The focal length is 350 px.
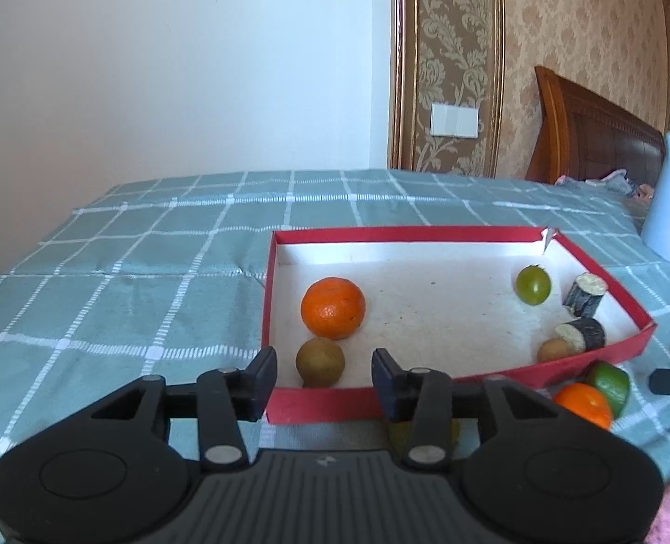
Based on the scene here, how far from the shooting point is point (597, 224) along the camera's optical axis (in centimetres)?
48.7

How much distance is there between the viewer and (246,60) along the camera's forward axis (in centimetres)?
69.8

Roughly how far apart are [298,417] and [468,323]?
0.510ft

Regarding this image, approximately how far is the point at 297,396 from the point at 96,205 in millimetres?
543

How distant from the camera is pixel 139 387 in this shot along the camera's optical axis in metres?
0.084

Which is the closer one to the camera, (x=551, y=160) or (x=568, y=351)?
(x=568, y=351)

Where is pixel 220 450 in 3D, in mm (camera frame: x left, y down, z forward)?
(23, 36, 61)

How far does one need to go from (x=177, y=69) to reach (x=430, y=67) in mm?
631

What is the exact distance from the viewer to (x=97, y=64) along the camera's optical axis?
0.563m

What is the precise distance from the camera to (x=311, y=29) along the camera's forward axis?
70.6 cm

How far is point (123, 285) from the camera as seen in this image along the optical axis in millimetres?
287

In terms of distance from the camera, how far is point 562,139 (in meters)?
0.953

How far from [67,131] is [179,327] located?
0.750 m

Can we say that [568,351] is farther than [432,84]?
No

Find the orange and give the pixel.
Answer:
[333,307]

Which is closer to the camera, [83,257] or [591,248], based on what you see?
[83,257]

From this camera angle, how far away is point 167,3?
1.819ft

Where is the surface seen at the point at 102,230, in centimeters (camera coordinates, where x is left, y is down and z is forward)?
(32.4, -5.8, 40.2)

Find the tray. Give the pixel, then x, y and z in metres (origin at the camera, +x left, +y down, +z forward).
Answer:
[433, 233], at (-0.099, -0.039, 0.337)
